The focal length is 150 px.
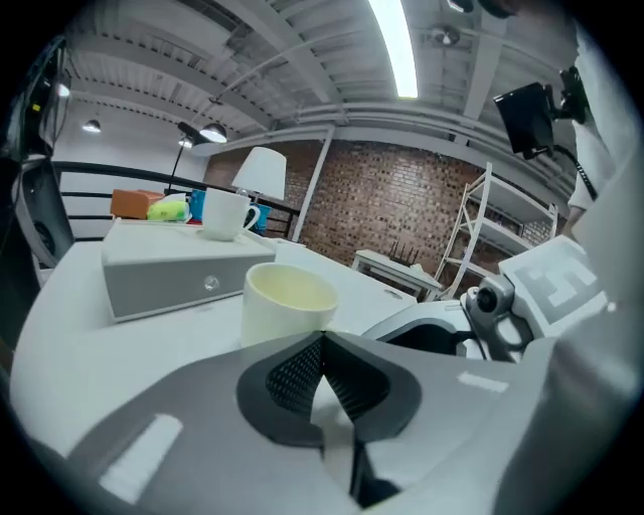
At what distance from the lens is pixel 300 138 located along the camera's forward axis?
2.51 m

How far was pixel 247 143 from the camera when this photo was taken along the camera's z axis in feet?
10.80

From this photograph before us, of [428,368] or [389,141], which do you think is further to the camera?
[389,141]

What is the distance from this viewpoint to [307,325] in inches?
4.43

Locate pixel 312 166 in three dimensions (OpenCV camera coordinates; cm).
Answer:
(-16.1, -159.1, 244.4)

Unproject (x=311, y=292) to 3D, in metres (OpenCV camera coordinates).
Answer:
(-0.010, 0.035, 0.147)

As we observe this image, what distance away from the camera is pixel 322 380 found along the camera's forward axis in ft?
0.44

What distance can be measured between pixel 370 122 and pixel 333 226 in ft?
5.81

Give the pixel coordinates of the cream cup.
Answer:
[286,299]

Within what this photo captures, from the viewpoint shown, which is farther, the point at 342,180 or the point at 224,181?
the point at 224,181

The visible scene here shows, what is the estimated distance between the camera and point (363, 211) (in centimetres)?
209.2

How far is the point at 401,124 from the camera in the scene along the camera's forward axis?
1610 mm

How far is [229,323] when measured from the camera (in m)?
0.16

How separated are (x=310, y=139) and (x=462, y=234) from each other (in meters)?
2.90

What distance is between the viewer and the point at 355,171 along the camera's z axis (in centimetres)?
211.0

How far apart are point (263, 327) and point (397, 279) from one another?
1.42 meters

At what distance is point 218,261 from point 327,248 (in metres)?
2.22

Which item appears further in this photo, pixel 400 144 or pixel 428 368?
pixel 400 144
